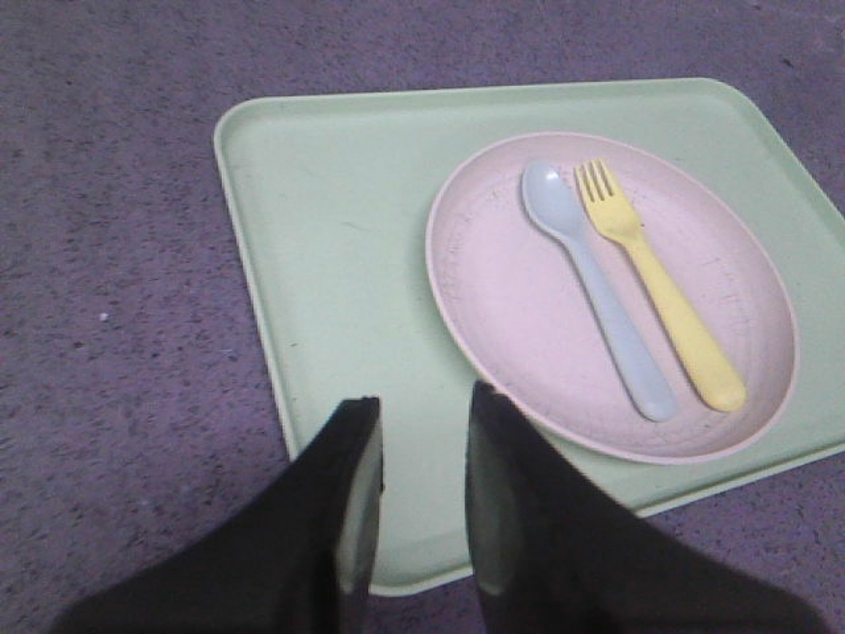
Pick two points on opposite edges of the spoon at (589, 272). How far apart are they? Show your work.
Physical size ~ 15.7 cm
Opposite edges: (529, 165), (670, 416)
Apparent size = sqrt((670 - 529)**2 + (416 - 165)**2) = 288 px
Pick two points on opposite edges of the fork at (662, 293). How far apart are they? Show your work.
Physical size ~ 16.0 cm
Opposite edges: (583, 165), (734, 409)
Apparent size = sqrt((734 - 583)**2 + (409 - 165)**2) = 287 px
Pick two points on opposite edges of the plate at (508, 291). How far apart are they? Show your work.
Physical size ~ 19.6 cm
Opposite edges: (461, 165), (764, 431)
Apparent size = sqrt((764 - 461)**2 + (431 - 165)**2) = 403 px
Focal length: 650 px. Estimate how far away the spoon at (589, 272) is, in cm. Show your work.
Depth = focal length * physical size / apparent size = 650 * 15.7 / 288 = 35.4 cm
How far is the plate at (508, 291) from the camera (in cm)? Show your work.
Depth = focal length * physical size / apparent size = 650 * 19.6 / 403 = 31.6 cm
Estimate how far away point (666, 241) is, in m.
0.38
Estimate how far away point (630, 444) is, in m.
0.29
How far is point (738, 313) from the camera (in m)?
0.36
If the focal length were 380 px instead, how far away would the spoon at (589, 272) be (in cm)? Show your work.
Depth = focal length * physical size / apparent size = 380 * 15.7 / 288 = 20.7 cm
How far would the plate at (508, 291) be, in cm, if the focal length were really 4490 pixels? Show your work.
Depth = focal length * physical size / apparent size = 4490 * 19.6 / 403 = 218.4 cm
